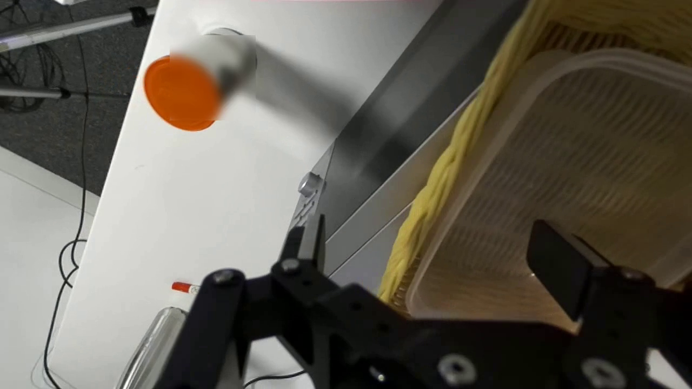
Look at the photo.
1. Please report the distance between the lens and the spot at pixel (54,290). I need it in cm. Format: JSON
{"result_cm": 155.4}
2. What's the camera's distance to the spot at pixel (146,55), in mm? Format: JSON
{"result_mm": 485}
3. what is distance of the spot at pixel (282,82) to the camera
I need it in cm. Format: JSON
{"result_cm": 48.1}
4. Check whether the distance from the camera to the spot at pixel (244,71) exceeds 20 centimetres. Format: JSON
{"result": true}
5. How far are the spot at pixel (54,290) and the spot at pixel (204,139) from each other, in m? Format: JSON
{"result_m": 1.495}
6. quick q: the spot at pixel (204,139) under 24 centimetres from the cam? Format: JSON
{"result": false}
